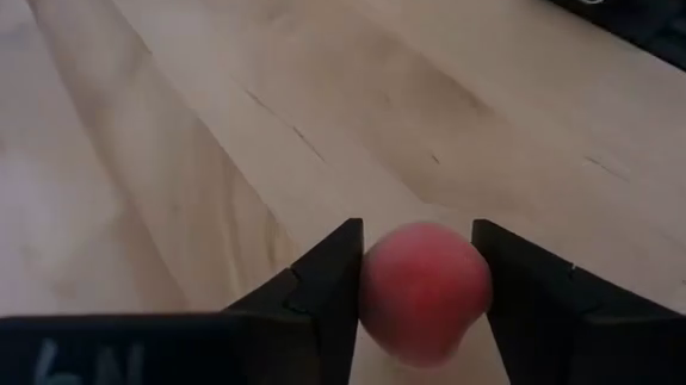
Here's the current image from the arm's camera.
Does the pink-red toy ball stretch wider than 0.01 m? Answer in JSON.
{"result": true}

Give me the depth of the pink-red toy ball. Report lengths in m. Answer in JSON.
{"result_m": 0.087}

